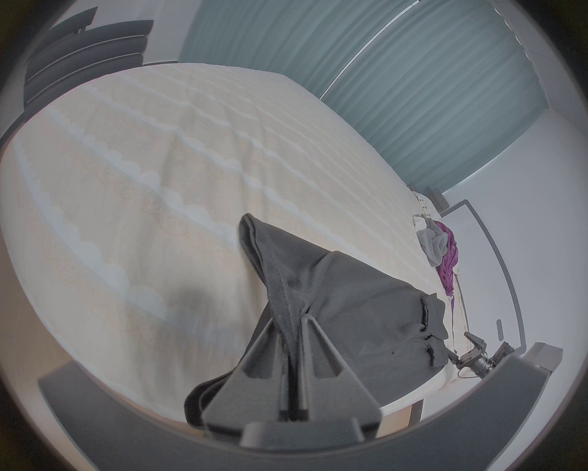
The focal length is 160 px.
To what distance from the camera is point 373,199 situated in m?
0.397

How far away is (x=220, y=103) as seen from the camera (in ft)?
0.743

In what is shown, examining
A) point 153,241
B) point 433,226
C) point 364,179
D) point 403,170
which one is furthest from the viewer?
point 403,170

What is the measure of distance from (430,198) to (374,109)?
1.182 metres

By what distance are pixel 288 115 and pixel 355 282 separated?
430 mm

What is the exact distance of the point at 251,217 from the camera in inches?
5.70

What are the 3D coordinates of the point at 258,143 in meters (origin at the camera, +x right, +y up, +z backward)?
(-0.055, 0.141, -0.221)

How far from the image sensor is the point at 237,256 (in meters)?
0.131

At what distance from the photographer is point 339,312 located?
0.155 metres

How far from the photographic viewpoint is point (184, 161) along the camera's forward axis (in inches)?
5.43

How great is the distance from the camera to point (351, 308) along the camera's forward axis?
0.166 meters

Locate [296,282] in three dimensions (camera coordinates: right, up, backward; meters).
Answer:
(0.002, -0.041, -0.135)

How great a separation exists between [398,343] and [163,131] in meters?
0.421

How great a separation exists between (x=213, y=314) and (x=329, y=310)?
0.108m

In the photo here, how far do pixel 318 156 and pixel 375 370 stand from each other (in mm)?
378

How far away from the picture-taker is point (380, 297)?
0.665ft

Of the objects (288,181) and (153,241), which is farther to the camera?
(288,181)

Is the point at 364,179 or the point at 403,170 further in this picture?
the point at 403,170

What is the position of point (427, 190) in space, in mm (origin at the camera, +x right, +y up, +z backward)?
(1614, 548, -1524)

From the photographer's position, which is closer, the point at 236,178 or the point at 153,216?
the point at 153,216

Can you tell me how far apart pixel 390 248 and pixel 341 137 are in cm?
47.0

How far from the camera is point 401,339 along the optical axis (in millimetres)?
186

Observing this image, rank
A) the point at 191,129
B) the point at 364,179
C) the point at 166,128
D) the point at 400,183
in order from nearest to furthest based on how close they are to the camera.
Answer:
the point at 166,128, the point at 191,129, the point at 364,179, the point at 400,183
